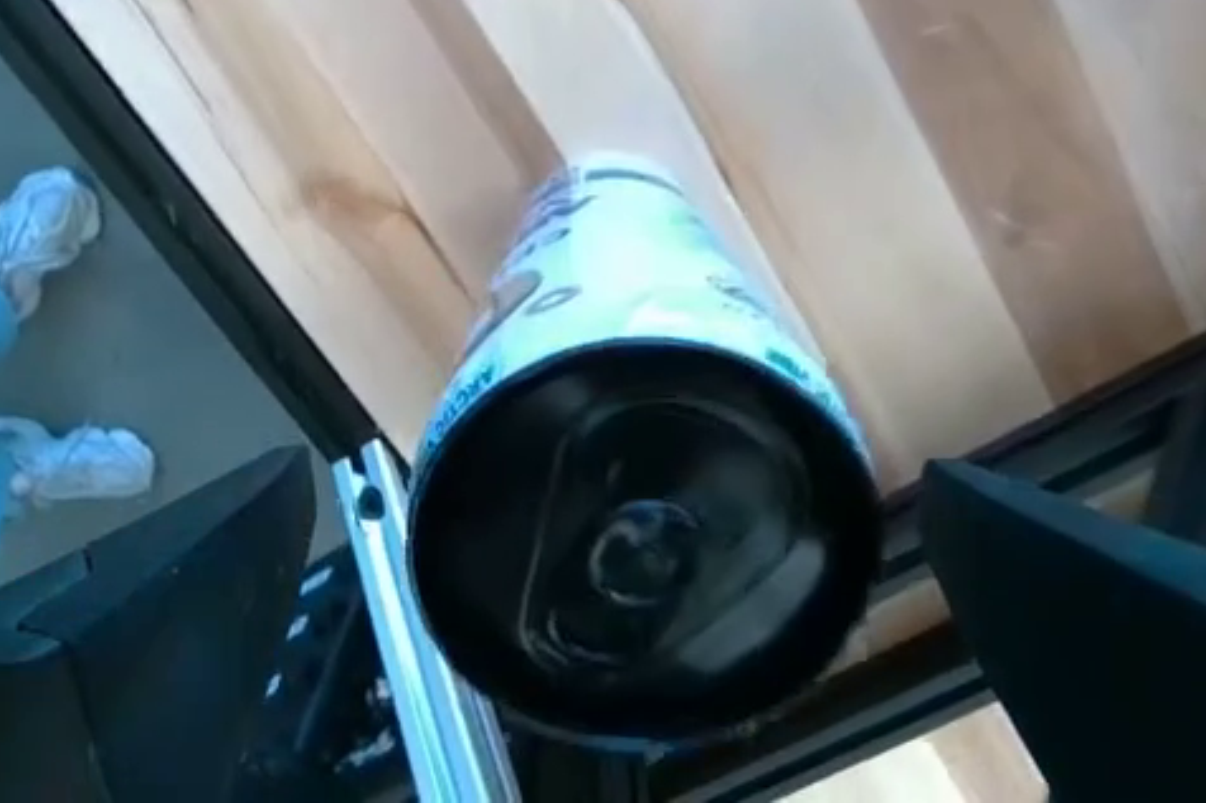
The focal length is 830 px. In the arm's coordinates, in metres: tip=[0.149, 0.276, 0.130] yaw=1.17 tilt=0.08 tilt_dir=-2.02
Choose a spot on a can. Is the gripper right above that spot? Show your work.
Can: pixel (647, 525)
Spot straight below the gripper: (635, 490)
Offset right in the picture: about 0.001 m
Offset up in the picture: about 0.003 m
Picture right, in the arm's axes = (cos(yaw), sin(yaw)) = (cos(1.17), sin(1.17)) = (0.390, 0.921)
Picture up, in the arm's axes = (-sin(yaw), cos(yaw)) = (-0.921, 0.390)
Move = offset right * picture right + offset up * picture up = 0.001 * (0.390, 0.921) + 0.003 * (-0.921, 0.390) = (-0.002, 0.002) m
New position = tip + move = (0.149, 0.276) + (-0.002, 0.002) = (0.147, 0.278) m
Length of the move = sqrt((-0.002)^2 + 0.002^2) = 0.003 m
Lined up (within 0.02 m)? 0.003 < 0.02, so yes
